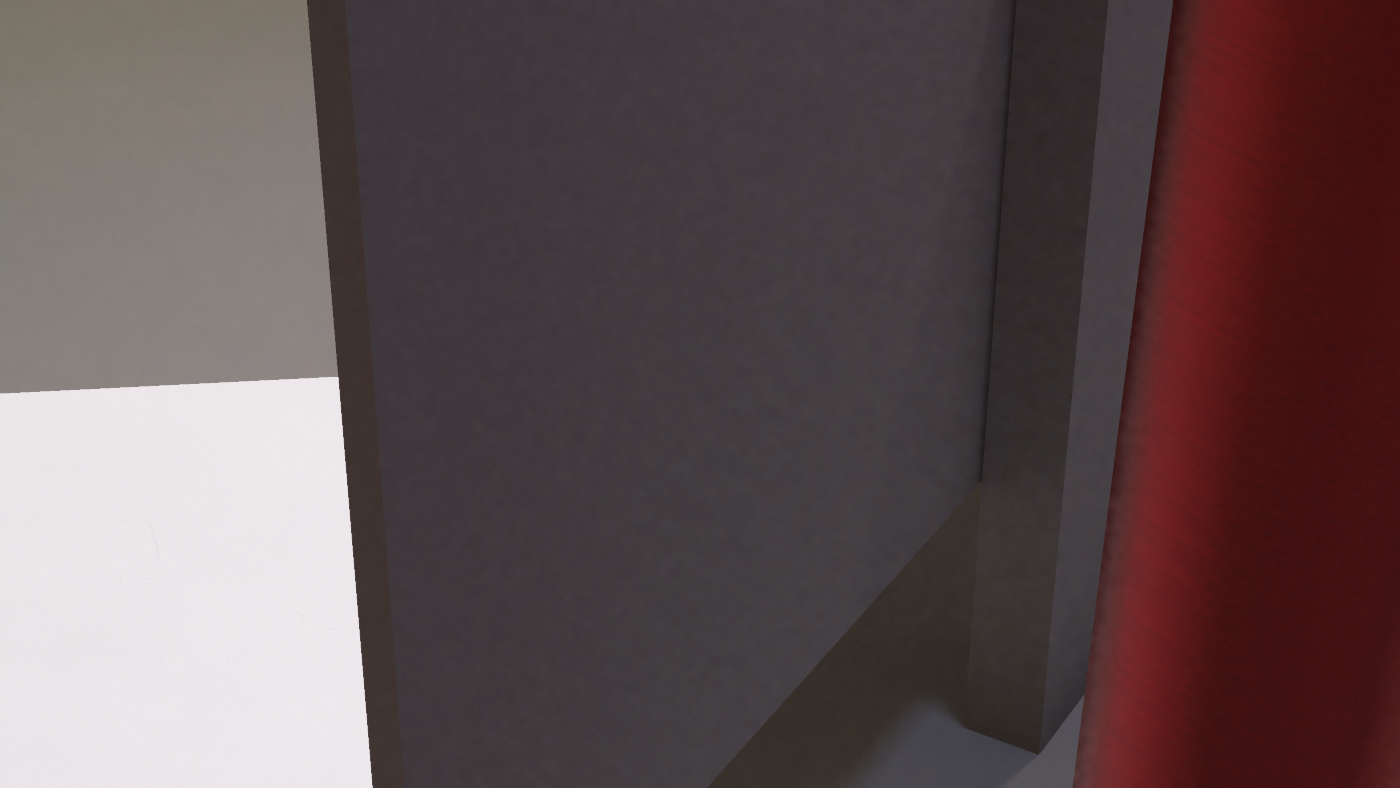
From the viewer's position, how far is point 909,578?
882 mm

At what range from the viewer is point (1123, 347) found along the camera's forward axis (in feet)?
2.51

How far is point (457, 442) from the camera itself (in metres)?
0.51

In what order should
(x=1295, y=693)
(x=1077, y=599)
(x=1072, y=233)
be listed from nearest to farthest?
(x=1295, y=693) < (x=1072, y=233) < (x=1077, y=599)

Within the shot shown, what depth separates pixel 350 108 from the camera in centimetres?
44.6

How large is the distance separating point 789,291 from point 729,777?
226 millimetres

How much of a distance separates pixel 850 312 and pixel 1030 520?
5.43 inches

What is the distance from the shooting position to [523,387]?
523 millimetres

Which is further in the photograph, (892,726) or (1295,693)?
(892,726)

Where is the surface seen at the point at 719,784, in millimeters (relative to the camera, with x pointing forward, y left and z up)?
(795, -6, -116)

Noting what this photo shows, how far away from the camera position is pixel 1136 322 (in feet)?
1.00

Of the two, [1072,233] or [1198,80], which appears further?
[1072,233]

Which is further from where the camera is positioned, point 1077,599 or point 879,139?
point 1077,599

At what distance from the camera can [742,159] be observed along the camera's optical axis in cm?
57.9

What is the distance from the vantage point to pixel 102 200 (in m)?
2.70

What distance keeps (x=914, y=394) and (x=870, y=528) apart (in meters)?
0.04

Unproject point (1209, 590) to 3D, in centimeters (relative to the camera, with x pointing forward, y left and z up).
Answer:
(30.5, -5.8, -2.2)

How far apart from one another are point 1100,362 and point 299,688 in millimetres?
278

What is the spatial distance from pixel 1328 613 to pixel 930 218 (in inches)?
15.25

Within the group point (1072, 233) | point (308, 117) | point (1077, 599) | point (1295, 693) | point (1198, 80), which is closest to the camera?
point (1198, 80)

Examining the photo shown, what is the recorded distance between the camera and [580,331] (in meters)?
0.54

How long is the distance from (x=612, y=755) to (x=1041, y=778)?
0.753 ft

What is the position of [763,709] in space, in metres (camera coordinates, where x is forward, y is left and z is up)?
(0.677, -0.016, -0.080)
